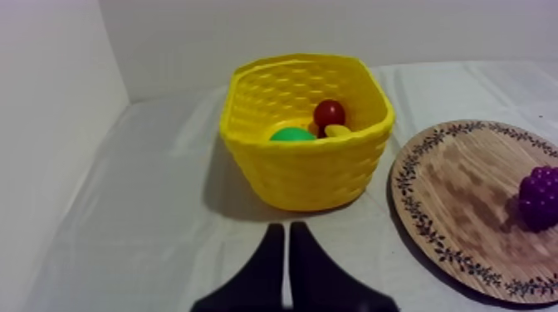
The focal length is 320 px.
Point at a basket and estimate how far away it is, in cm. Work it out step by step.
Location: (307, 178)
Edges: (220, 133), (390, 133)
Size in the image = 390 - 220 = 170 px
Real size ~ 17.3 cm
Depth = focal length * real size / size in the image = 320 * 17.3 / 170 = 32.6 cm
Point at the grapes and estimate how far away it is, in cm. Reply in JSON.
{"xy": [541, 197], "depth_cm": 26.0}
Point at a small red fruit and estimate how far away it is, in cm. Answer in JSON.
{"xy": [330, 112], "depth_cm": 46.0}
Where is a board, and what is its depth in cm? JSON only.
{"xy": [465, 200], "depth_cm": 32.5}
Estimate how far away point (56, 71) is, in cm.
41.4
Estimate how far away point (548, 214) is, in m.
0.254
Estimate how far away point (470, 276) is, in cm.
25.0
